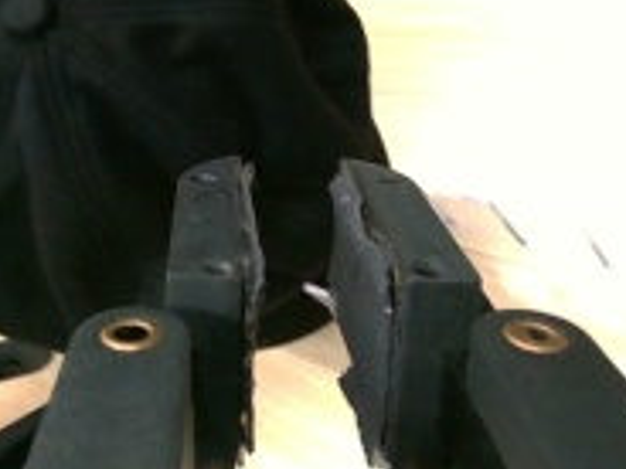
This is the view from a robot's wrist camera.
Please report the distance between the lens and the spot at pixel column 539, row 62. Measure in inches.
17.0
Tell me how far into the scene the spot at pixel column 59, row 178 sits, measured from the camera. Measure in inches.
9.9
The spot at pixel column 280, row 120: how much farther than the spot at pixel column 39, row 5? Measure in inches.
1.6
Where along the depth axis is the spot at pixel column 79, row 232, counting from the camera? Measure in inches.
10.2
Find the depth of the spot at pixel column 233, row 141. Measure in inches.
10.6
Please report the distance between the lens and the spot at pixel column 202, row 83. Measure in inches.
10.2
